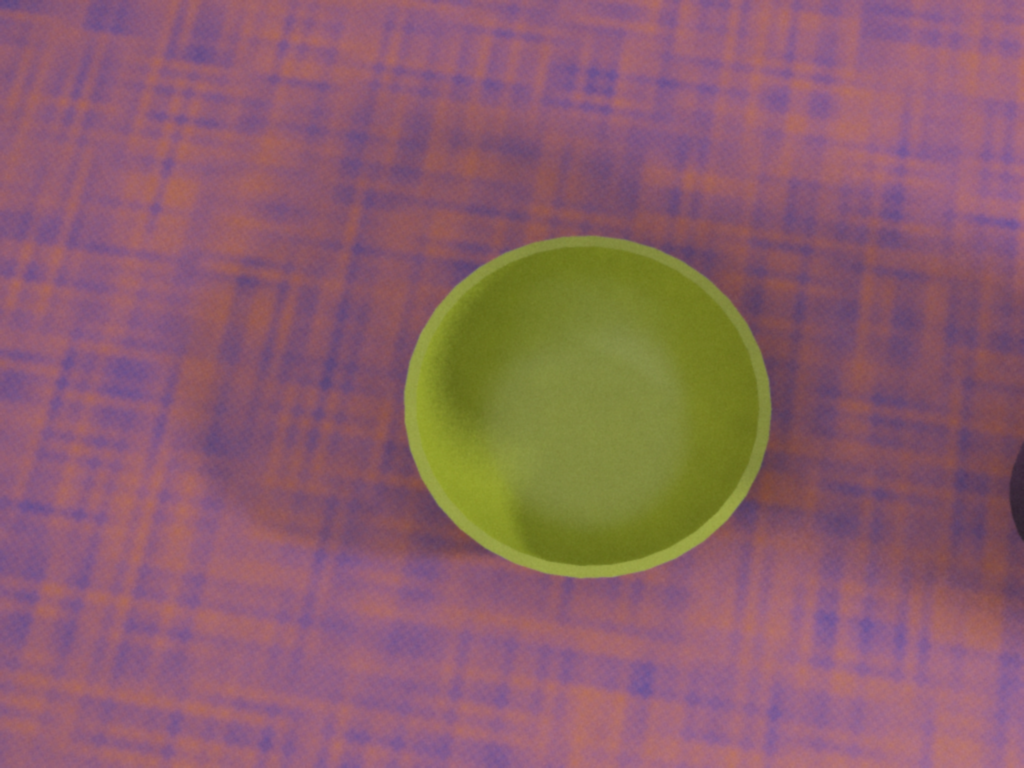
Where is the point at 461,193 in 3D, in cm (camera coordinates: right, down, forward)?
(-1.5, -5.5, 48.1)

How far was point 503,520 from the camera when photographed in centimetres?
43.2

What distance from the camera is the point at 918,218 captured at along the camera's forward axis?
0.48 meters

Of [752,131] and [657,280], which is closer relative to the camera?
[657,280]

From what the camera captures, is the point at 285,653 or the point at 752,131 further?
the point at 752,131

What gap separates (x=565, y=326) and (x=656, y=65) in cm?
9.3

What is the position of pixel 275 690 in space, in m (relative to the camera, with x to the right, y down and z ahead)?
(-0.061, 0.079, 0.428)

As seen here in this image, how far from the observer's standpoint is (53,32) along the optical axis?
1.651ft

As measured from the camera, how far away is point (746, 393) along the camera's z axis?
1.415 feet

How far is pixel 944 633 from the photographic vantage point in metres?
0.43

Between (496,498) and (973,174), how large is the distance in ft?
0.56

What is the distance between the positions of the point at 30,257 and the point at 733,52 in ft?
0.70

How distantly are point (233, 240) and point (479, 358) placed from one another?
0.08 meters

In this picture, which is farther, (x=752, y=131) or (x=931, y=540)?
(x=752, y=131)

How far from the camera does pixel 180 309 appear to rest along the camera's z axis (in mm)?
469

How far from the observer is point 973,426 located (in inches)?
17.82

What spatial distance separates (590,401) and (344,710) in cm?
10.5

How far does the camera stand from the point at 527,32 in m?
0.50

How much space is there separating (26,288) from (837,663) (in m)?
0.25

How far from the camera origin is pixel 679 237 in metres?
0.47

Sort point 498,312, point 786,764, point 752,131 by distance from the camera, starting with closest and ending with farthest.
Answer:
point 786,764, point 498,312, point 752,131

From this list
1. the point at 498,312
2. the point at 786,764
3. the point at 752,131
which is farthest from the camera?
the point at 752,131

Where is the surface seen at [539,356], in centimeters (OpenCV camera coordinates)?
(0.8, -0.8, 45.6)
